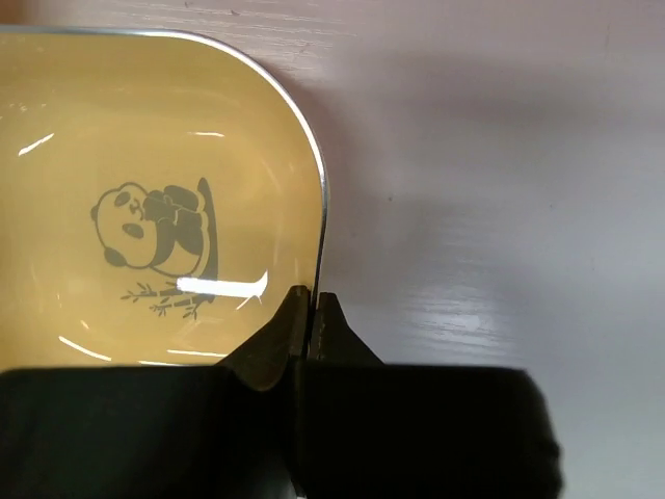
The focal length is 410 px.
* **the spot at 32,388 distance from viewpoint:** 0.033 metres
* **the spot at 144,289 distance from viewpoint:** 0.160 metres
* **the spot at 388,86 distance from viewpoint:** 0.142 metres
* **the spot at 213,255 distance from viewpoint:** 0.157 metres
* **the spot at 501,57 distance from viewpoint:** 0.138 metres
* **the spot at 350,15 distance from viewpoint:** 0.135 metres
